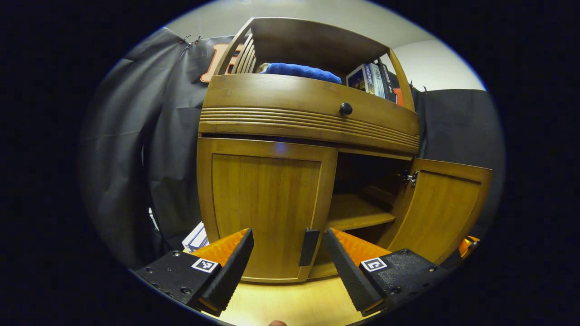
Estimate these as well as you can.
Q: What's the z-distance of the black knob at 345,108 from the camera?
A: Roughly 9.5 in.
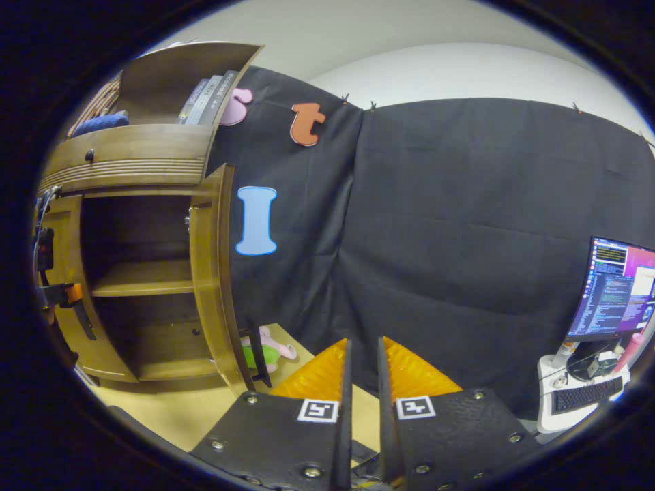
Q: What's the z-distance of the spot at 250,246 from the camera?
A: Roughly 33.0 in.
